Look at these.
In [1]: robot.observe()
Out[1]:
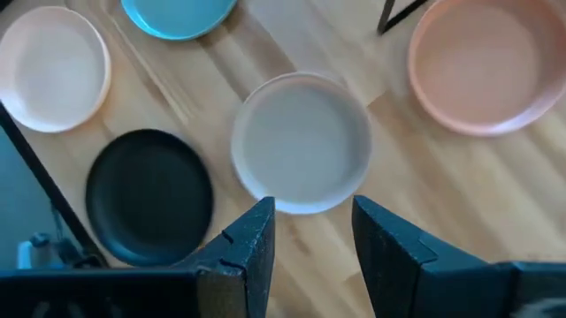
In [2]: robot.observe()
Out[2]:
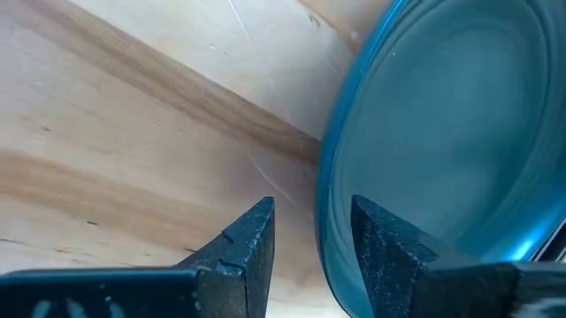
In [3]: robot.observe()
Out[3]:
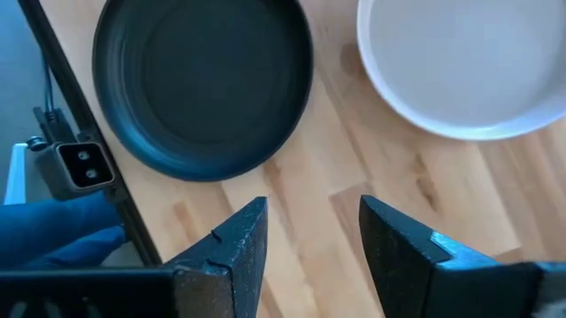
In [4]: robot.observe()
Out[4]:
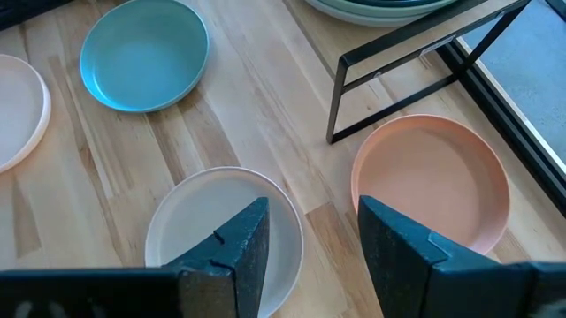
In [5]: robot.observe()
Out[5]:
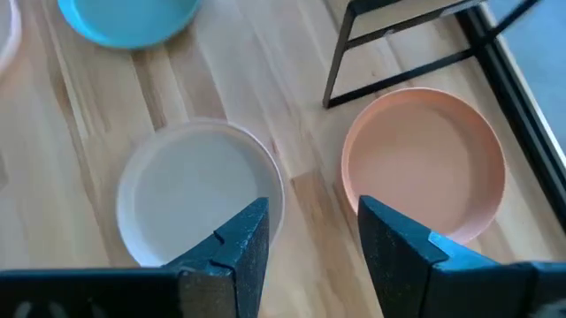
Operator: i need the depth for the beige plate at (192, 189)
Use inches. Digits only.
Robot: 13.3
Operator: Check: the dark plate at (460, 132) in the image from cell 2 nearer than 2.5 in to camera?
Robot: nope
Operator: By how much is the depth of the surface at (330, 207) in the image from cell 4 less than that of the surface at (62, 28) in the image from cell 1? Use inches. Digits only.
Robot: 3.1
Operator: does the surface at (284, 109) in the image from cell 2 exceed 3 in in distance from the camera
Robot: yep
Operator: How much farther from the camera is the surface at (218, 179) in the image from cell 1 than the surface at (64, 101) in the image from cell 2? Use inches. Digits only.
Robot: 13.1
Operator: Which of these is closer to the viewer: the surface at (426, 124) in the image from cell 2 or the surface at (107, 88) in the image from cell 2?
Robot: surface at (107, 88) in the image from cell 2
